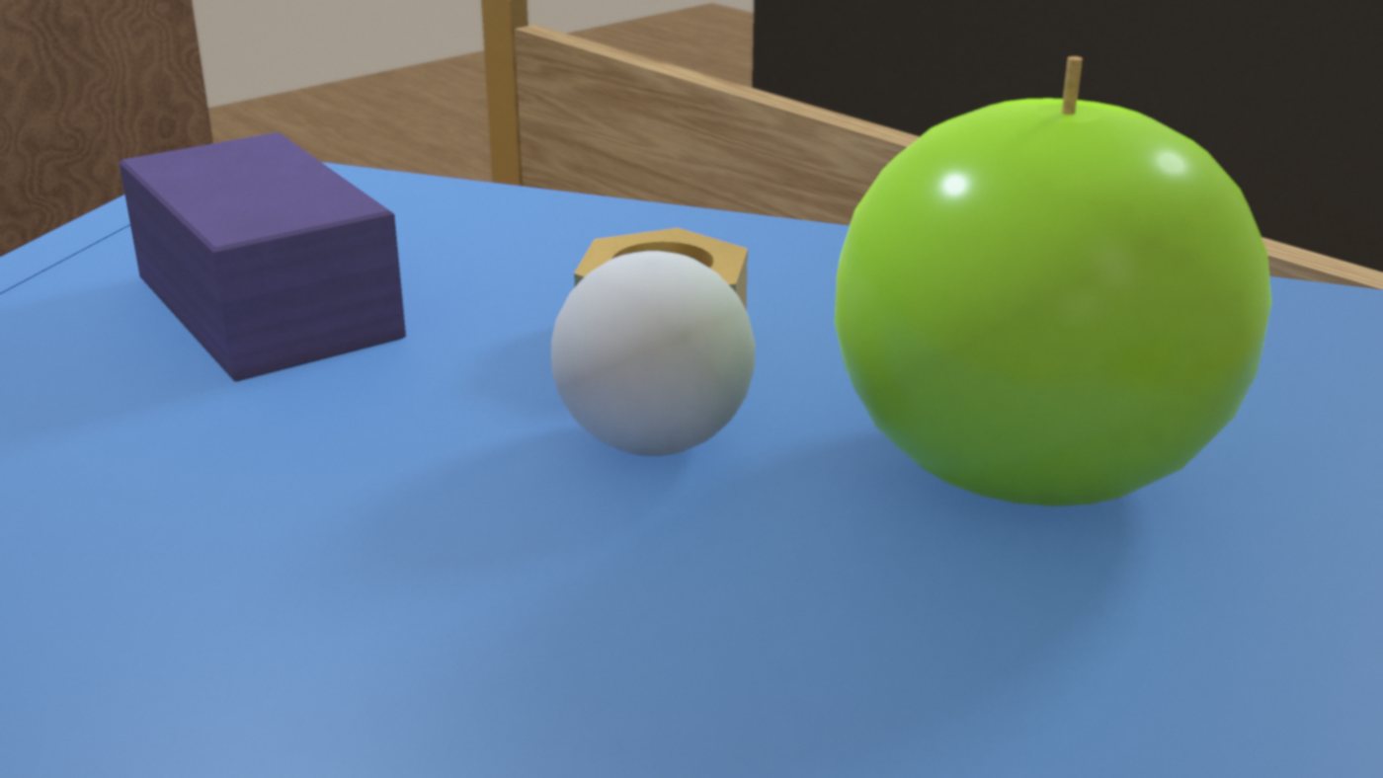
depth to the box at [265, 253]: 34 centimeters.
distance from camera to the point at [475, 464]: 31 centimeters.
distance from camera to the point at [197, 562]: 28 centimeters.
measured depth of the ball at [653, 353]: 29 centimeters.
z offset the point at [702, 447] from the point at [1204, 607]: 5 centimeters.
depth at the point at [675, 273]: 30 centimeters.
the box at [265, 253] / the ball at [653, 353] distance: 10 centimeters.
